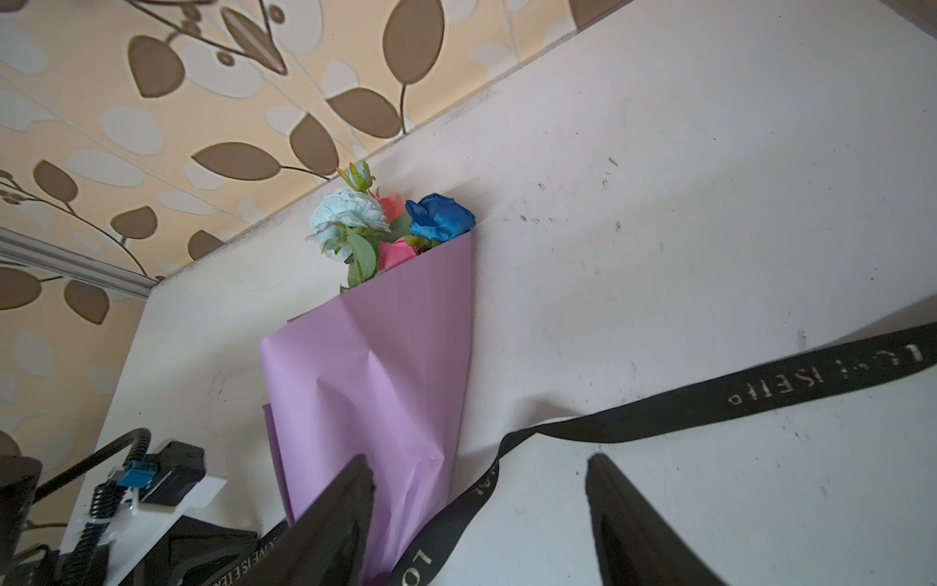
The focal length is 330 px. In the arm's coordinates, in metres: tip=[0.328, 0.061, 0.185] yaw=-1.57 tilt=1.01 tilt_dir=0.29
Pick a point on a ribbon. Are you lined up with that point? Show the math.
Ribbon: pixel (710, 410)
Going straight down, the gripper lands at: (579, 469)
Error right in the picture ≈ 0.090 m
Error up in the picture ≈ 0.031 m
Picture right, in the arm's axes = (cos(yaw), sin(yaw)) = (cos(-1.57), sin(-1.57)) = (0.001, -1.000)
Picture up, in the arm's axes = (-sin(yaw), cos(yaw)) = (1.000, 0.001)
Move = error right * picture right + error up * picture up = 0.090 * (0.001, -1.000) + 0.031 * (1.000, 0.001) = (0.031, -0.090) m
Target = tip + move = (0.328, 0.061) + (0.031, -0.090) = (0.359, -0.029) m
Length of the move = sqrt(0.031^2 + (-0.090)^2) = 0.095 m
Lined up (within 0.02 m)? 0.095 >= 0.02, so no
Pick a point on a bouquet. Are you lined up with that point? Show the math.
Bouquet: pixel (375, 365)
Going straight down, the gripper lands at: (579, 469)
Error right in the picture ≈ -0.121 m
Error up in the picture ≈ 0.063 m
Picture right, in the arm's axes = (cos(yaw), sin(yaw)) = (cos(-1.57), sin(-1.57)) = (0.001, -1.000)
Picture up, in the arm's axes = (-sin(yaw), cos(yaw)) = (1.000, 0.001)
Move = error right * picture right + error up * picture up = -0.121 * (0.001, -1.000) + 0.063 * (1.000, 0.001) = (0.063, 0.121) m
Target = tip + move = (0.328, 0.061) + (0.063, 0.121) = (0.391, 0.182) m
Length of the move = sqrt(0.063^2 + 0.121^2) = 0.136 m
Lined up (within 0.02 m)? 0.136 >= 0.02, so no
